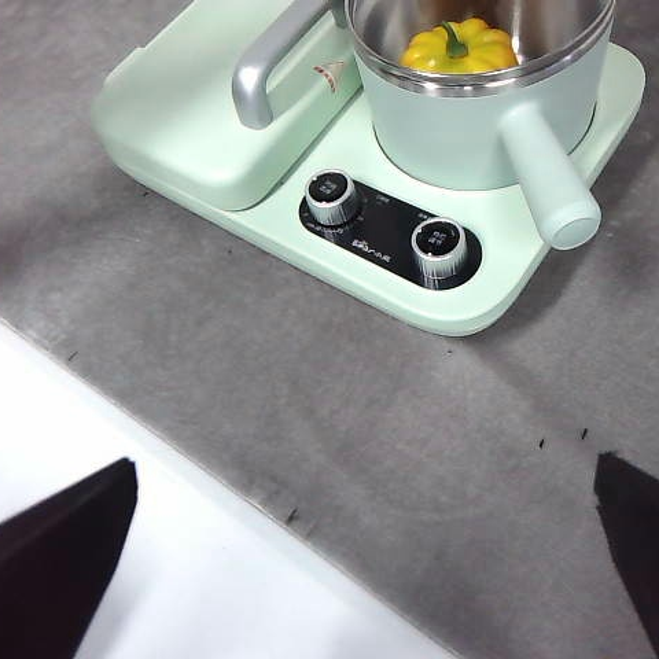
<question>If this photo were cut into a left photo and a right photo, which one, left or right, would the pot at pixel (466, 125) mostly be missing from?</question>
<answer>left</answer>
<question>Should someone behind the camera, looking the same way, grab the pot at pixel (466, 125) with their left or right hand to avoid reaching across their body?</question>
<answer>right</answer>
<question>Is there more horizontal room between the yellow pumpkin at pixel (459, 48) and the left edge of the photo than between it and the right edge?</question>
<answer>yes</answer>
